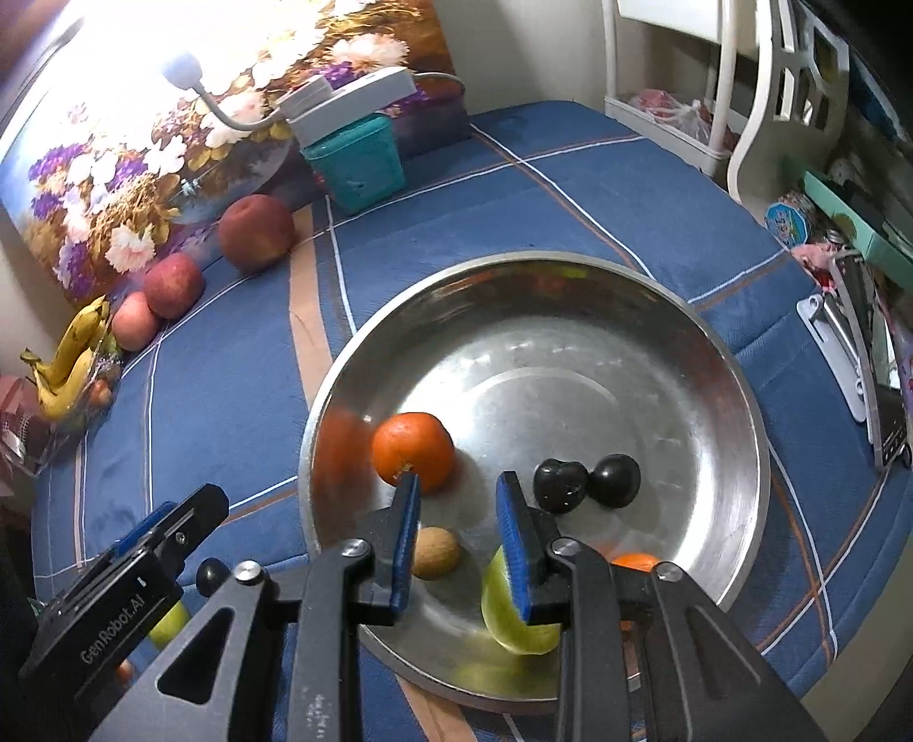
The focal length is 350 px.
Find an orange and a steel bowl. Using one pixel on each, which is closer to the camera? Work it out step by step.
Orange: pixel (410, 442), depth ~ 15.6 cm
Steel bowl: pixel (537, 357), depth ~ 19.6 cm
Depths: 15.6 < 19.6
Closer: orange
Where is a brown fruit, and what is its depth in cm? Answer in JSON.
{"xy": [435, 544], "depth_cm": 14.4}
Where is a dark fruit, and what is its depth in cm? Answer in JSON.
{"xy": [559, 483], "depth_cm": 14.5}
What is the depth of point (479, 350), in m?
0.203
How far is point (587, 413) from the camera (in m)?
0.177
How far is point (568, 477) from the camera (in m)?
0.145
